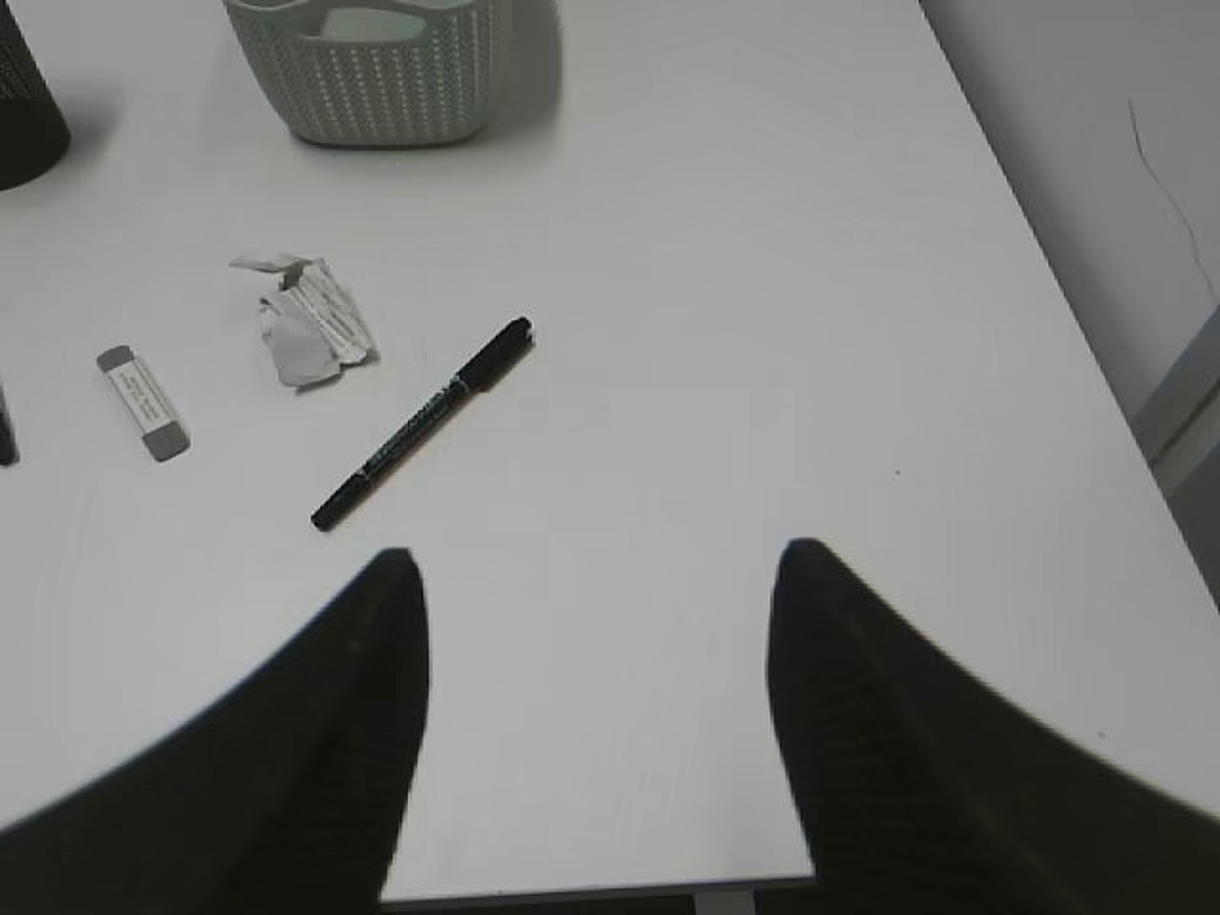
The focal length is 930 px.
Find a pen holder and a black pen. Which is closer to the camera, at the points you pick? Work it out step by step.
Pen holder: at (353, 71), depth ~ 48.5 cm
Black pen: at (492, 361), depth ~ 43.0 cm
Depths: 43.0 < 48.5
Closer: black pen
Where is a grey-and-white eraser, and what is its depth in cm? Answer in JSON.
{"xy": [145, 401], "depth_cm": 41.0}
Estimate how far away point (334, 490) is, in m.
0.396
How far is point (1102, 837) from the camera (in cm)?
6.2
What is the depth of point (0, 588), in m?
0.367
